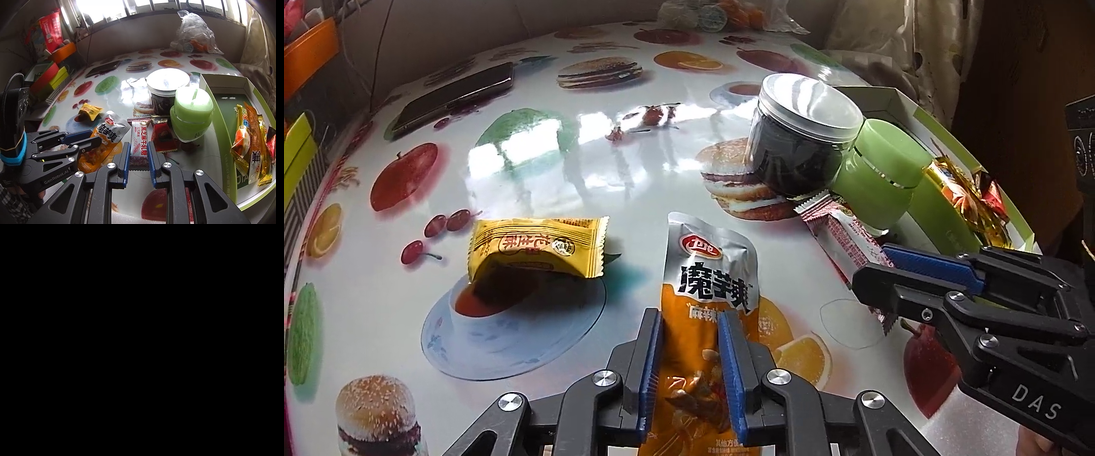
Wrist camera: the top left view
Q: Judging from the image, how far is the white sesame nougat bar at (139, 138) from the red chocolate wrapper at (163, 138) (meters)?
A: Roughly 0.043 meters.
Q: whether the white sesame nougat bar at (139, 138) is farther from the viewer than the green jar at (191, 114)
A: yes
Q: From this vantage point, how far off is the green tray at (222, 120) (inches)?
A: Depth: 4.3 inches.
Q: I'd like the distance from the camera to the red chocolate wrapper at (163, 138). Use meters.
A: Somewhere near 0.146 meters.
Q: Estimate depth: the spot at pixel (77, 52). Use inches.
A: Roughly 20.9 inches.
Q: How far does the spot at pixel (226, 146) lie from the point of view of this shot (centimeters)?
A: About 9.6 centimeters.
